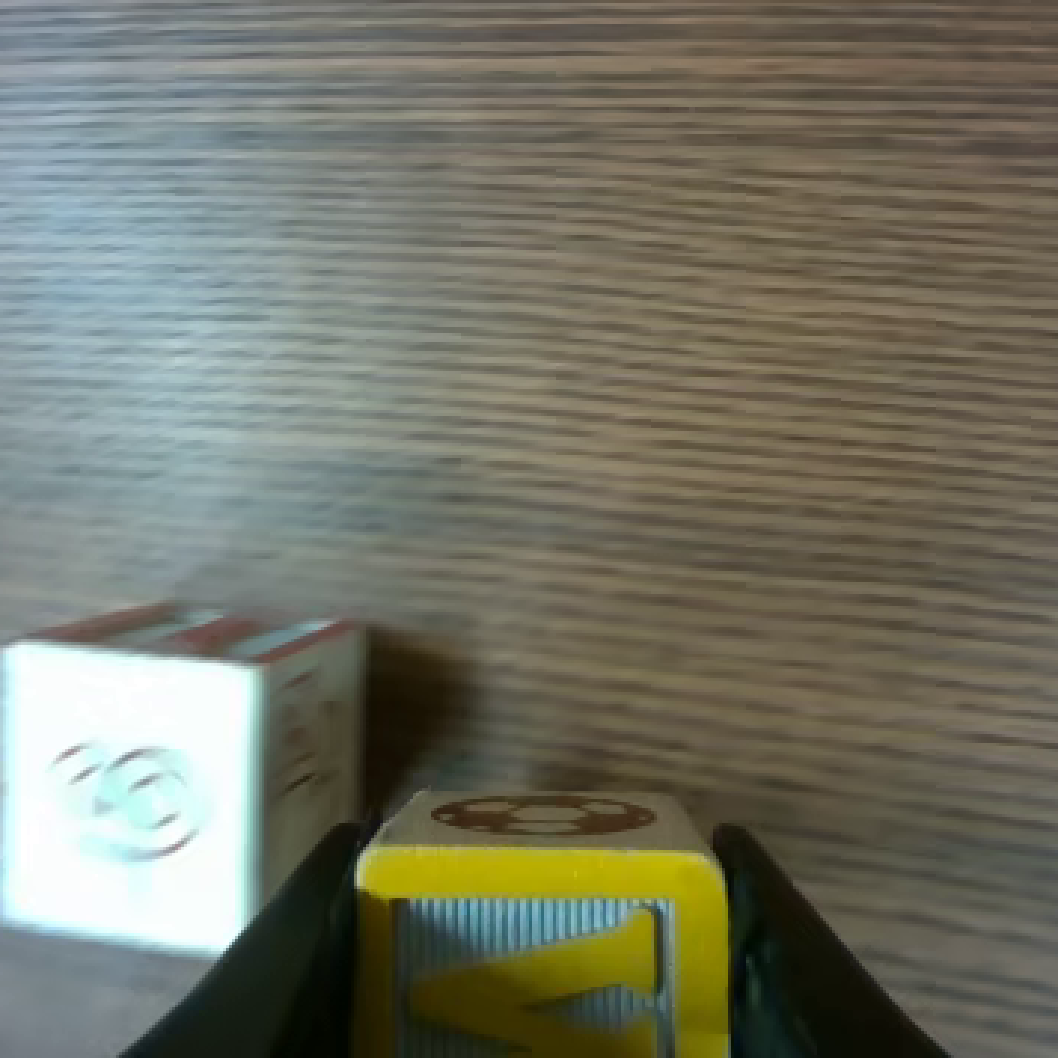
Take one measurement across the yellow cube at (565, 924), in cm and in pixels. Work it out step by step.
Actual size ≈ 2.9 cm
Opposite edges: (358, 924), (726, 924)
Size in pixels = 726 - 358 = 368 px
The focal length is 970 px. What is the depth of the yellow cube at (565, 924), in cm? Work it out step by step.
Depth = focal length · actual size / size in pixels = 970 · 2.9 / 368 = 7.6 cm
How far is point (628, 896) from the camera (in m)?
0.074
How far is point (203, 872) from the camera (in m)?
0.097
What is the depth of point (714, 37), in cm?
11.4
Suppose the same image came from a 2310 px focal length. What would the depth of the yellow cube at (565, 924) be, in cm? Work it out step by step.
Depth = focal length · actual size / size in pixels = 2310 · 2.9 / 368 = 18.2 cm
